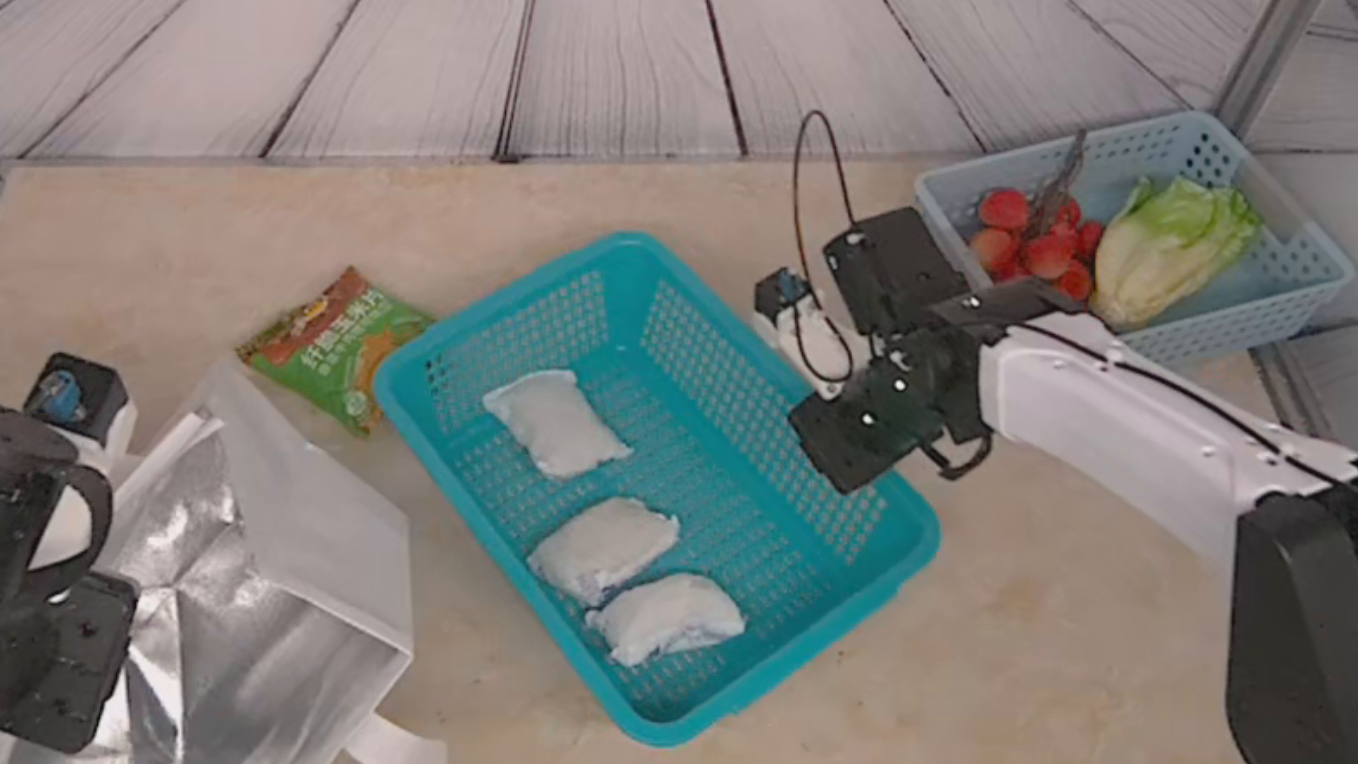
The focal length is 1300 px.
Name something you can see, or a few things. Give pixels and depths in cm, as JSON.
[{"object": "green lettuce head", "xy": [1170, 239], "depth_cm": 108.6}]
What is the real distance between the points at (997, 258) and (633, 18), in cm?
37.2
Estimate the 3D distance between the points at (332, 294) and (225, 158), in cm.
25.5
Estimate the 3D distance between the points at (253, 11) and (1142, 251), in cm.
78.5
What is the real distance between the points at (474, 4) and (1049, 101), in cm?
55.1
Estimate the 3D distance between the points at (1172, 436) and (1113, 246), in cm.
56.9
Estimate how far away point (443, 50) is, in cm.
117.7
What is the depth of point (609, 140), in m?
1.259
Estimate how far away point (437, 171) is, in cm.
124.2
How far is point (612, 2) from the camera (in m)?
1.135
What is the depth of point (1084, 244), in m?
1.119
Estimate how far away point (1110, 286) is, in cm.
107.5
